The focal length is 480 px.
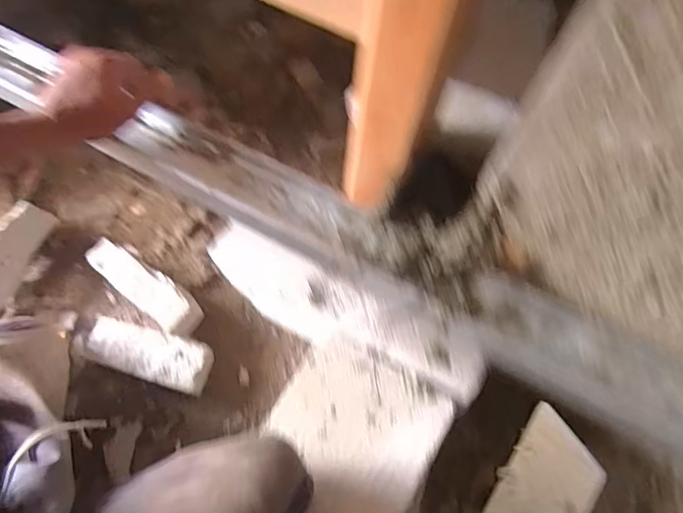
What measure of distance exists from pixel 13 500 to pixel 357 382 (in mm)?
382

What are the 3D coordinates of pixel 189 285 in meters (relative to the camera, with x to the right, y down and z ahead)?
(-0.257, 0.049, 0.796)

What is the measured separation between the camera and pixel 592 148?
1.077ft

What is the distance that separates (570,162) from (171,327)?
1.912 ft

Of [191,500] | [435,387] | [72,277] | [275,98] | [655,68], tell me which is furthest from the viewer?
[275,98]

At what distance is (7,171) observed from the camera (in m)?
0.812

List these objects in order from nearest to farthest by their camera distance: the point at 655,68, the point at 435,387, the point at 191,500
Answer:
the point at 655,68 → the point at 191,500 → the point at 435,387

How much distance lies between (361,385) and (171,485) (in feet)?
0.849

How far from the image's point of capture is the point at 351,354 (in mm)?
627

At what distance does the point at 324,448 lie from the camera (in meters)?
0.580

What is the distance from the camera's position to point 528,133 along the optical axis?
34.6cm

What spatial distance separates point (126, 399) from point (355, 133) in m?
0.569

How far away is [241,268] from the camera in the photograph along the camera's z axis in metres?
0.666

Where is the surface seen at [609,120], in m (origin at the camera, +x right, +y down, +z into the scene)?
(0.162, -0.082, 0.306)

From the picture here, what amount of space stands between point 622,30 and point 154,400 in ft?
2.389

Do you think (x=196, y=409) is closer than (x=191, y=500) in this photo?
No

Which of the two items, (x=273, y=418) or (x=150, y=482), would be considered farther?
(x=273, y=418)

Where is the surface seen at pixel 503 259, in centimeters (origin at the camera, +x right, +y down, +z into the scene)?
(15.2, 0.4, 46.2)

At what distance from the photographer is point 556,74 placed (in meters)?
0.303

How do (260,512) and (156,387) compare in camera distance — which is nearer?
(260,512)

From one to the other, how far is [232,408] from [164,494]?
0.296 meters

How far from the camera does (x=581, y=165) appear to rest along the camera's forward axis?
1.128 ft

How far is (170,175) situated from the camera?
0.500 meters
